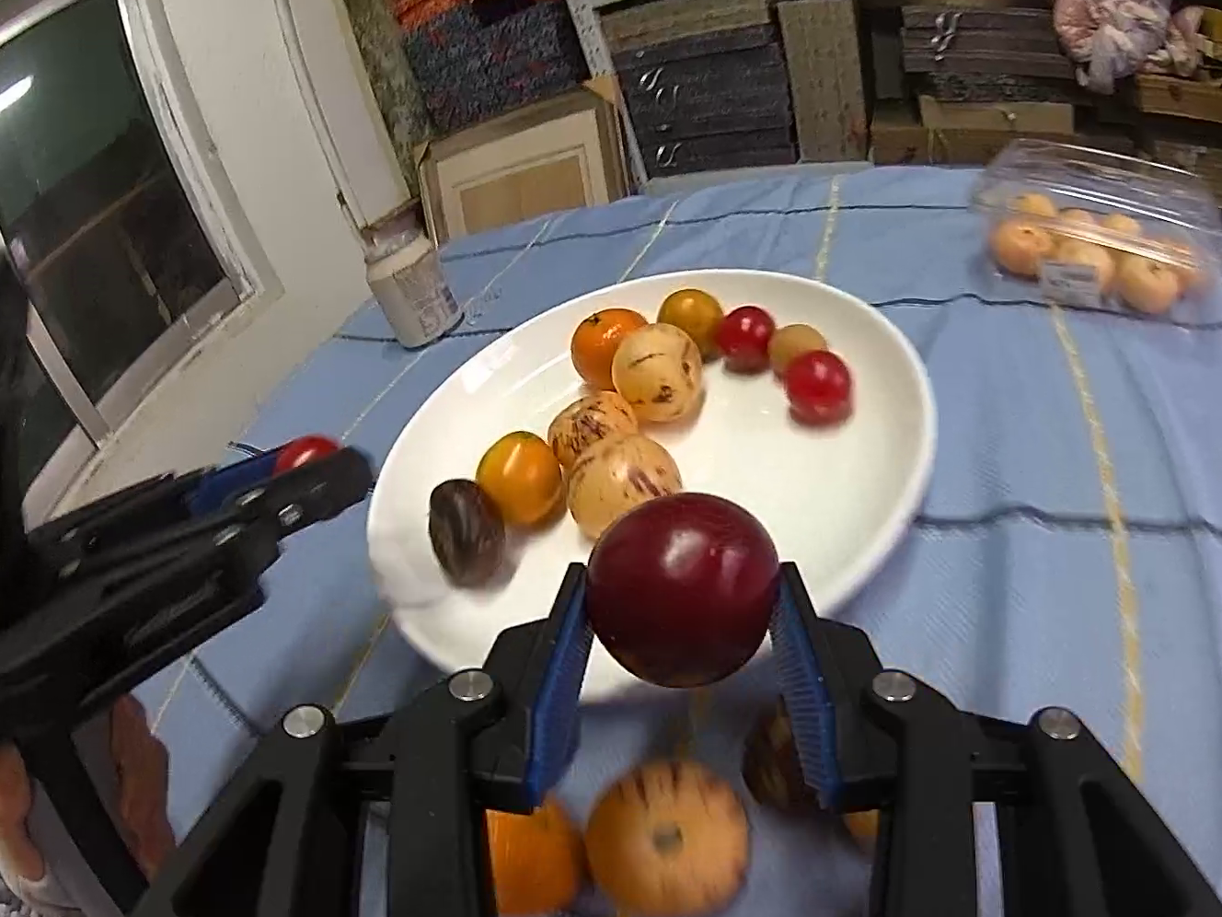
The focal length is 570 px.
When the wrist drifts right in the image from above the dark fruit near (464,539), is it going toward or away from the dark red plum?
toward

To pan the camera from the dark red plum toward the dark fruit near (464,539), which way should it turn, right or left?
left

